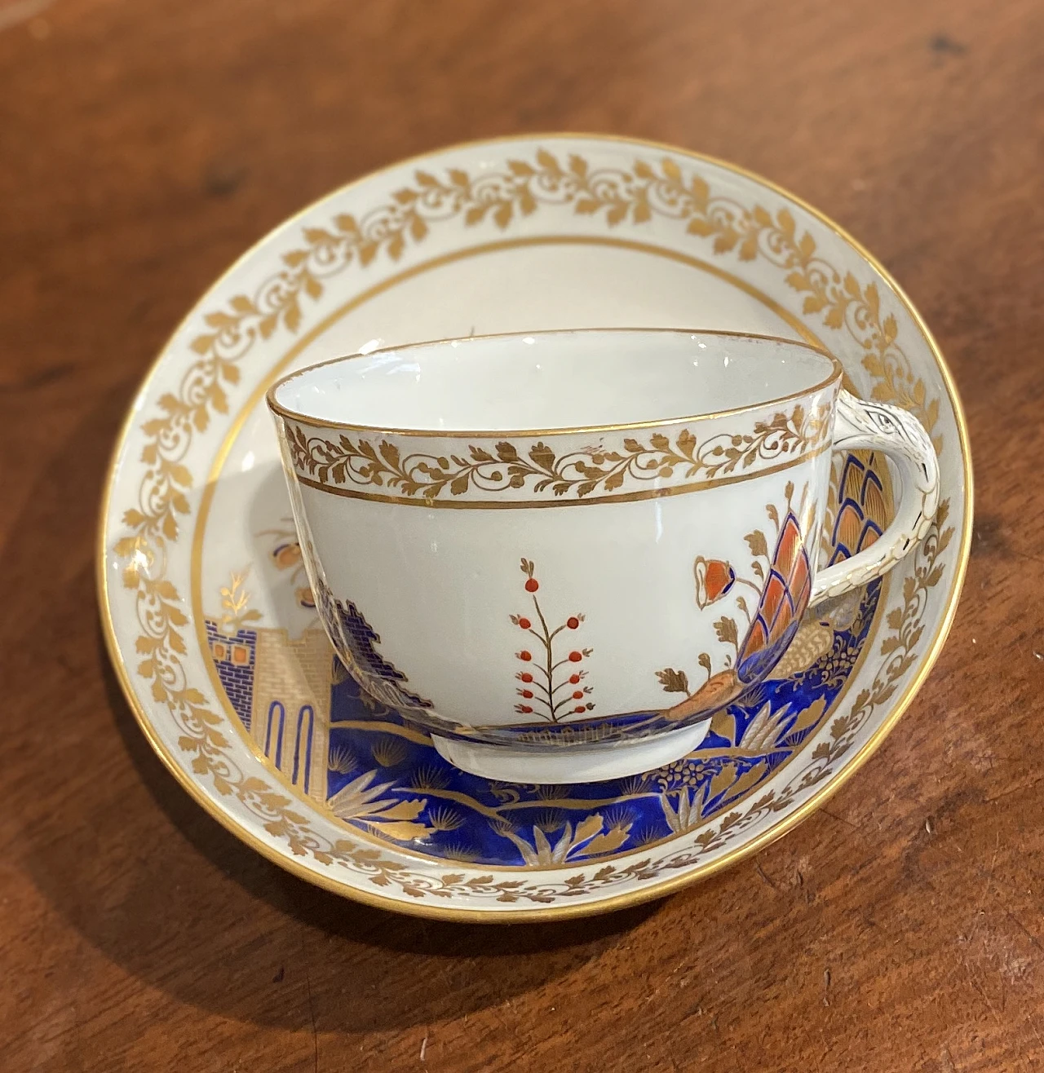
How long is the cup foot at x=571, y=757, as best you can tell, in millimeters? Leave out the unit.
39
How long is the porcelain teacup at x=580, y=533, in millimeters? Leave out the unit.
89
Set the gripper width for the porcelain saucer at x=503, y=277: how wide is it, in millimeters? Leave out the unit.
146
